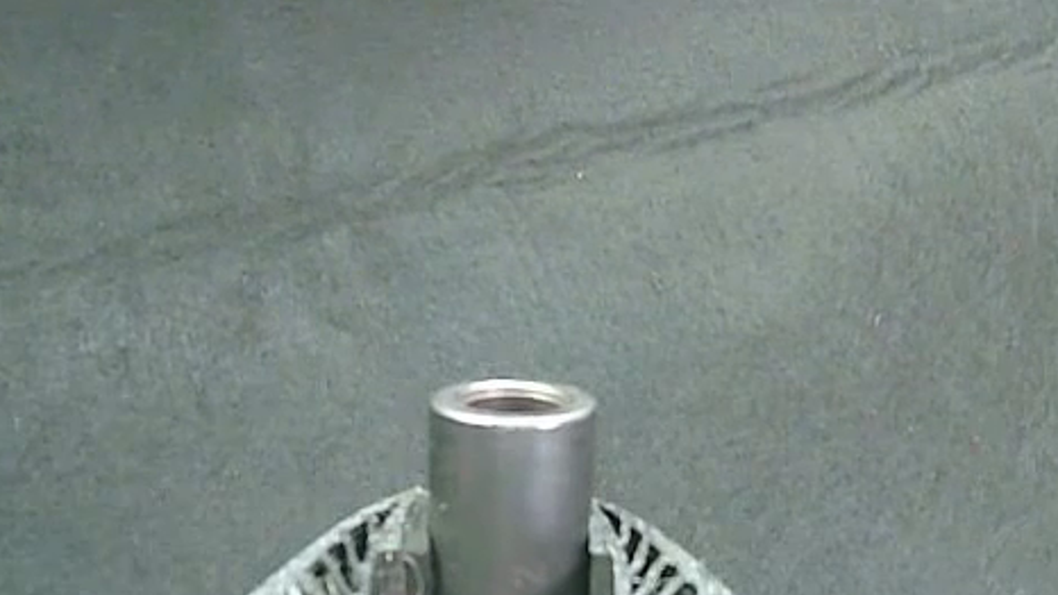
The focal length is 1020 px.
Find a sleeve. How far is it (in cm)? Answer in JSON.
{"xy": [509, 539], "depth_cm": 11.9}
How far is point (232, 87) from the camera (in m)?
0.290
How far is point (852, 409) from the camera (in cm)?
28.6
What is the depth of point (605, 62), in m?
0.328
